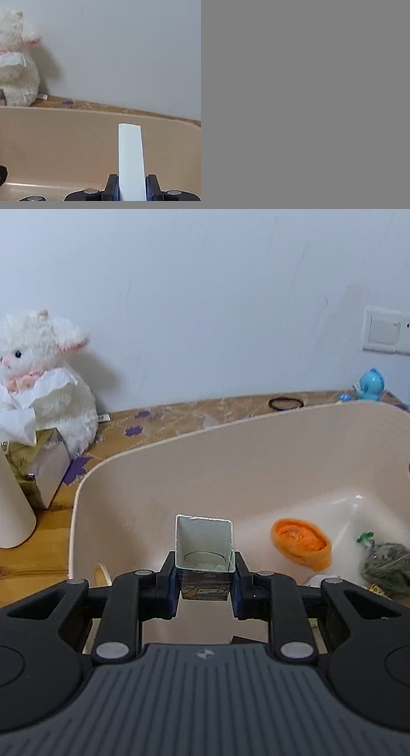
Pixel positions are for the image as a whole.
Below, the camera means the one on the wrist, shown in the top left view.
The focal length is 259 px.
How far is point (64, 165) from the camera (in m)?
0.33
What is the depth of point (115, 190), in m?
0.11
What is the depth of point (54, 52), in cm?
58.6
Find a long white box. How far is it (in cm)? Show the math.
Position in the image: (131, 166)
Edge pixels: (118, 175), (145, 175)
Size in the image = 145 - 118 = 27 px
Real size ~ 1.4 cm
Distance from the camera = focal length * real size / size in the image = 259 * 1.4 / 27 = 13.4 cm
